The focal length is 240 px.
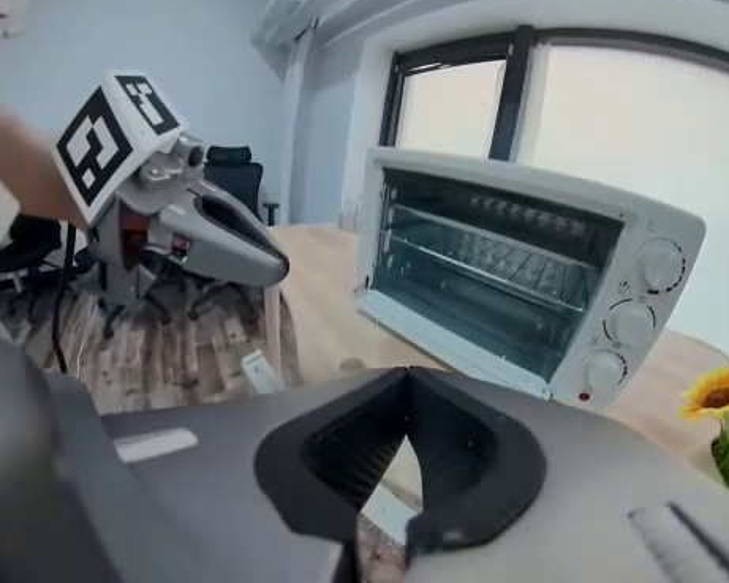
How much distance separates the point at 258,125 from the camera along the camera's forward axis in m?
1.733

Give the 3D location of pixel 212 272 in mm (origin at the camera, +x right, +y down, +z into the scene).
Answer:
(-106, -10, 158)

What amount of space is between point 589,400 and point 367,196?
409 millimetres

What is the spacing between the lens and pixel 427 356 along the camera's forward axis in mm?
340

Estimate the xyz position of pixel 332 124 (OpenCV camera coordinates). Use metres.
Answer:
(-0.266, -1.168, 1.448)

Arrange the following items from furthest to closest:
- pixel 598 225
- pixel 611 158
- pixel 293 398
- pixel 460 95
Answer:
pixel 460 95
pixel 611 158
pixel 598 225
pixel 293 398

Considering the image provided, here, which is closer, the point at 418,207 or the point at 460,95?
the point at 418,207

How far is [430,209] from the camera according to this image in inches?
12.43

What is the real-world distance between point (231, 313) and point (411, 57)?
202.9cm

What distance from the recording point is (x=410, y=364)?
12.82 inches

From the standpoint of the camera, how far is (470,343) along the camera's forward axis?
315 mm

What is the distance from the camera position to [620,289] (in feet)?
0.484

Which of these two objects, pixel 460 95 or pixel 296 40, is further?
pixel 296 40

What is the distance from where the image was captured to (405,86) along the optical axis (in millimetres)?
1208

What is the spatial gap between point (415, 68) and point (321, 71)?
856mm

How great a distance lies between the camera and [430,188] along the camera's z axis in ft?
1.001

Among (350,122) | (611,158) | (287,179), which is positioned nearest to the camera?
(611,158)

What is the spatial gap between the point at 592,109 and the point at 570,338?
1065 mm

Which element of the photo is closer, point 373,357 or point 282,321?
point 373,357

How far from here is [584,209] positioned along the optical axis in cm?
15.8

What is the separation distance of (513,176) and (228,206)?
27.4cm

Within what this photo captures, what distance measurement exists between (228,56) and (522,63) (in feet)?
7.143

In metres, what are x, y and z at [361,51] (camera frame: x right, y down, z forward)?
(-0.091, -1.485, 1.055)
